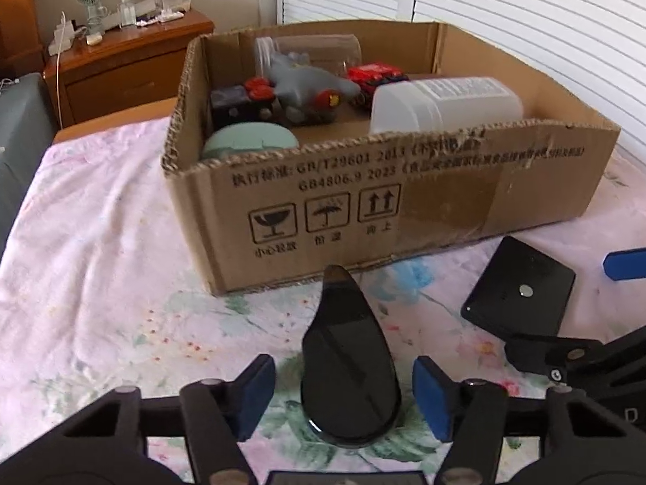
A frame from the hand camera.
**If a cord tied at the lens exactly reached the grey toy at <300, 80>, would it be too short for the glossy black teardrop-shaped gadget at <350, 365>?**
no

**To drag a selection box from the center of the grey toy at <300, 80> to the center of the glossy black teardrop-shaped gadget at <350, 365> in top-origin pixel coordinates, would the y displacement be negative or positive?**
positive

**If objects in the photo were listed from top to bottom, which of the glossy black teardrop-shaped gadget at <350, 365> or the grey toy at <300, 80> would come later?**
the glossy black teardrop-shaped gadget

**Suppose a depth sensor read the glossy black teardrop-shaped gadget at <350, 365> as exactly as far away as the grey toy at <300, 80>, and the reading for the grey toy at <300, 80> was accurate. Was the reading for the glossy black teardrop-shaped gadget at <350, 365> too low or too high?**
too high

